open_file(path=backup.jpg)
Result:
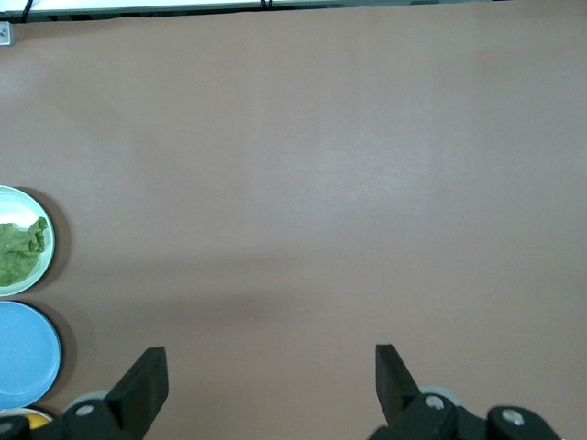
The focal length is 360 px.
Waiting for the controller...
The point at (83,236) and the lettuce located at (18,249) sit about 11.6 cm from each other.
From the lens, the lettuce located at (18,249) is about 63.9 cm away.
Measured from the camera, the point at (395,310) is 63.7 cm away.
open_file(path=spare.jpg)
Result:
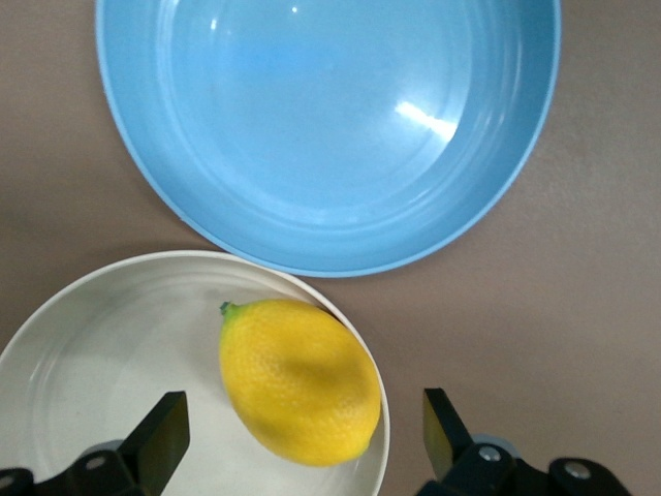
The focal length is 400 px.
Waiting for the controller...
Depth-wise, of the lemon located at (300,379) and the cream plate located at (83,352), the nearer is the lemon.
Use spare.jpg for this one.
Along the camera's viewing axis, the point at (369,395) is 18.0 cm out.
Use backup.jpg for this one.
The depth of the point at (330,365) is 64.2 cm.
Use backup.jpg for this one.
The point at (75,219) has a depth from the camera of 64.8 cm.
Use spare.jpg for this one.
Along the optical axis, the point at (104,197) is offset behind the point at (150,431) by 8.2 cm.
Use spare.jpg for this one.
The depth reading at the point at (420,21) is 19.1 cm.
